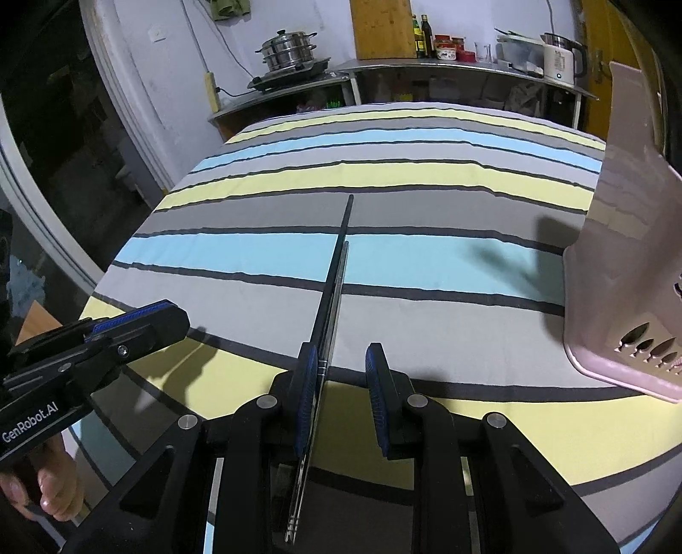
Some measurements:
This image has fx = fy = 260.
- Seen from the camera, which is farther off, pixel (322, 291) or pixel (190, 206)?
- Comparing pixel (190, 206) and pixel (322, 291), the more distant object is pixel (190, 206).
- For this image, is pixel (336, 227) less than 0.3 metres away from the camera?
- Yes.
- I want to know how far pixel (322, 291) is from pixel (282, 189).
- Straight-line distance, pixel (322, 291) to pixel (282, 189): 0.14 metres.
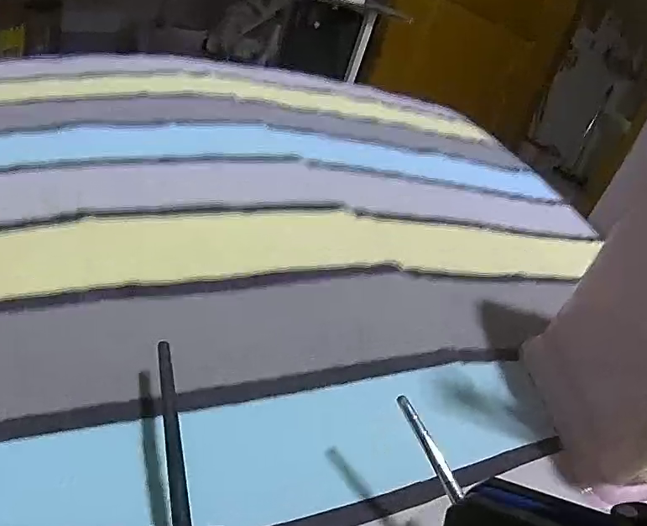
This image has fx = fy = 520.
- Seen from the camera, which is farther off, pixel (472, 177) or pixel (383, 503)?
- Comparing pixel (383, 503) and pixel (472, 177), the more distant object is pixel (472, 177).
- For this image, is pixel (35, 408) less than 0.05 metres away from the camera?
- No.
- I want to know how far pixel (472, 177) is from pixel (381, 333).
- Straight-line distance, pixel (472, 177) to pixel (381, 333): 0.26 metres.
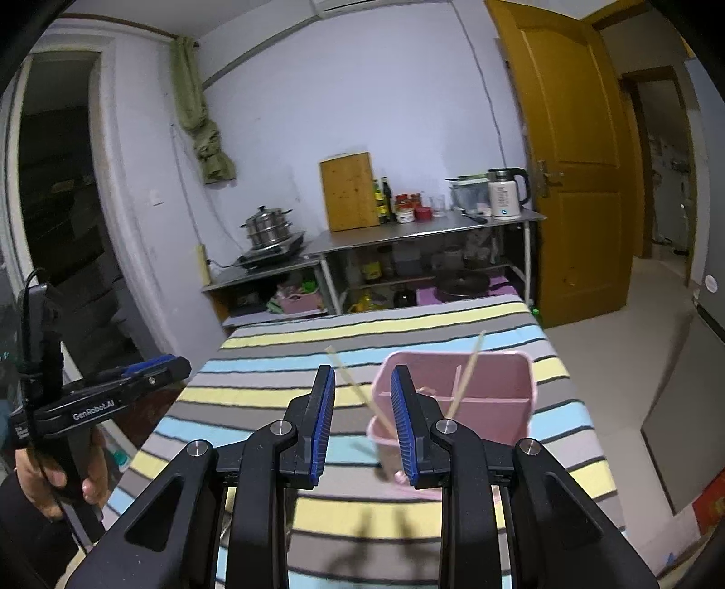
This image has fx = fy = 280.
- Seen from the camera, which is farther off, pixel (500, 219) or pixel (131, 353)?
- Comparing pixel (131, 353) and pixel (500, 219), the more distant object is pixel (131, 353).
- For this image, is pixel (236, 157) less than 2 metres away from the camera?
- Yes.
- I want to know how far pixel (194, 110) is from pixel (236, 157).
- Straight-line distance, pixel (194, 110) to pixel (236, 157): 0.47 metres.
